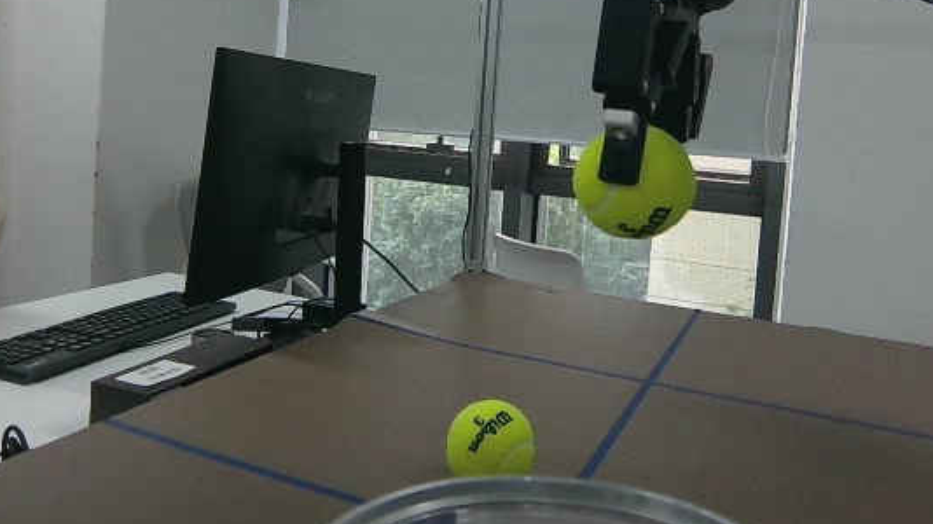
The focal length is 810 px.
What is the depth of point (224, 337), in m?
1.079
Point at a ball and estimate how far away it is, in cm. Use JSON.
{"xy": [643, 210], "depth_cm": 45.7}
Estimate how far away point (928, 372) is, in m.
1.025
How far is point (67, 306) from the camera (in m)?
1.421
